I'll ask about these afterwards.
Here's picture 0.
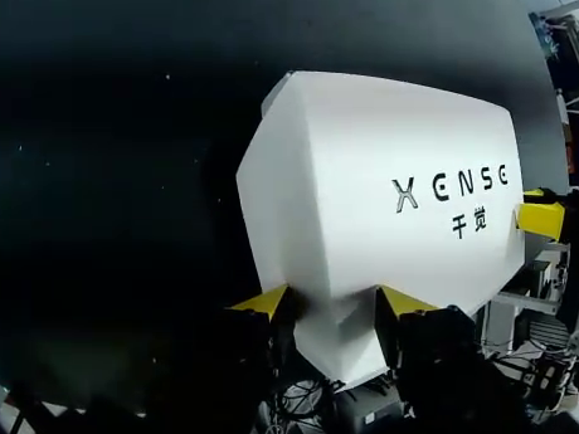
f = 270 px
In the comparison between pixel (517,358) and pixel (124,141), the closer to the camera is pixel (124,141).
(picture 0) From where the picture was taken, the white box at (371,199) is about 10 centimetres away.
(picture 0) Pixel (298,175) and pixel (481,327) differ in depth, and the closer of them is pixel (298,175).
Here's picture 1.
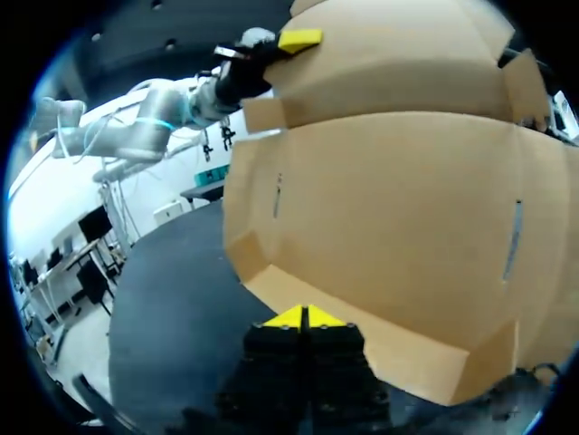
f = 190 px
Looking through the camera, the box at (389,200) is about 10 centimetres away.
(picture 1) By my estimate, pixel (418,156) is 8 centimetres from the camera.
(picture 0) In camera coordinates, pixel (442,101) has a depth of 12 centimetres.
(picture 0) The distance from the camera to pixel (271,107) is 10 centimetres.
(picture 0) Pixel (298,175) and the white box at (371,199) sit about 3 centimetres from each other.
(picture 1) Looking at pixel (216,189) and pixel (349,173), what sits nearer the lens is pixel (349,173).
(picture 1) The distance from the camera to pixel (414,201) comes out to 9 centimetres.
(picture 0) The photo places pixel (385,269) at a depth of 11 centimetres.
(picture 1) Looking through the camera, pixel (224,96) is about 21 centimetres away.
